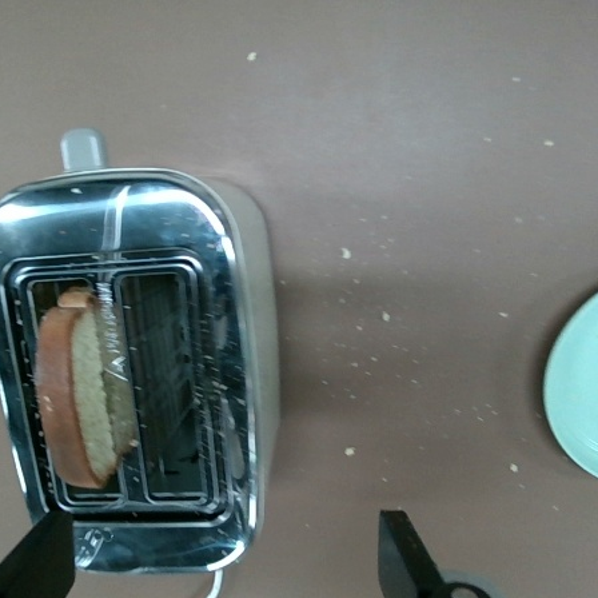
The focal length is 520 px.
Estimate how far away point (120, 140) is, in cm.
44.1
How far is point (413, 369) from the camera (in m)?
0.463
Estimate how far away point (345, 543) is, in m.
0.511
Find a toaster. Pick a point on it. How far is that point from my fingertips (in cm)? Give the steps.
Where the fingertips would meet: pixel (228, 521), depth ≈ 16.4 cm
Toaster: pixel (168, 246), depth ≈ 27.2 cm
Forward = object depth - fingertip depth = 27.2 - 16.4 = 10.8 cm
Right of the fingertips ≈ -3.8 cm
Down from the fingertips ≈ -10.4 cm
Distance = √(forward² + right² + down²) = √(10.8² + (-3.8)² + (-10.4)²) = 15.5 cm
